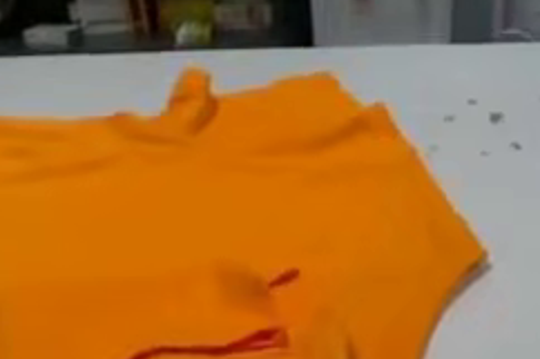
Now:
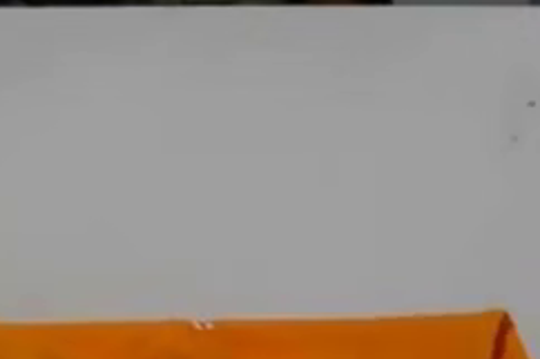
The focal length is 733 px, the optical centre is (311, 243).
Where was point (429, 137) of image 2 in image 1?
hidden
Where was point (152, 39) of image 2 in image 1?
[52, 82]
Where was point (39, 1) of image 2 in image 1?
out of view
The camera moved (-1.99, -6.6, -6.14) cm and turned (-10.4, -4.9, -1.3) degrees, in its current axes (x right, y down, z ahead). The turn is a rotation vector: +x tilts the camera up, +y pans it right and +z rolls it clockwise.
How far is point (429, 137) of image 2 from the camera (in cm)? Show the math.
Match in image 1: hidden, so can't triangulate
Estimated depth ≈ 49.6 cm
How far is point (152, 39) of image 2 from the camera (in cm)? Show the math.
Match in image 1: (52, 82)
Lens distortion: small
Corrected for the turn = (52, 82) rotated by (10.4, 4.9, 1.3) degrees = (113, -64)
Parallax in y = -64 - 39 = -103 px
Pixels from centre = -64 - 243 = -307 px
Depth = (focal length * move down - pixels from centre * move ahead) / parallax = (733 * (-6.6) - (-307) * (-6.14)) / (-103) = (-4837.8 - 1884.98) / (-103) = -6722.78 / (-103) = 65.3 cm
